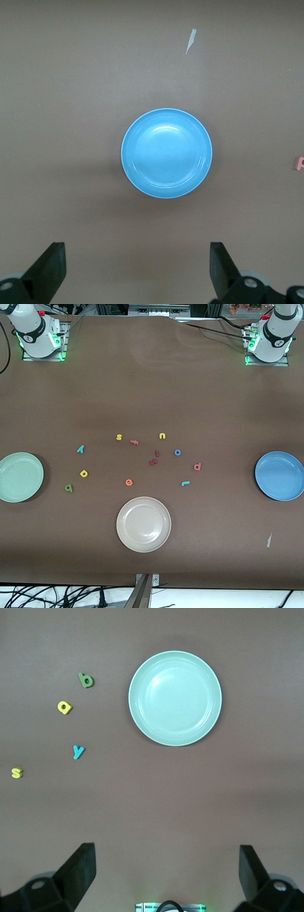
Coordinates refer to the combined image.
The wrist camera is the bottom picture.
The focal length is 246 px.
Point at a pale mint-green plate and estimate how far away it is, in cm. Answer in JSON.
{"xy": [175, 698], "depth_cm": 53.9}
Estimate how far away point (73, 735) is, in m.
0.563
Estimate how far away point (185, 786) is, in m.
0.593
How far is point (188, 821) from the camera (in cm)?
61.5
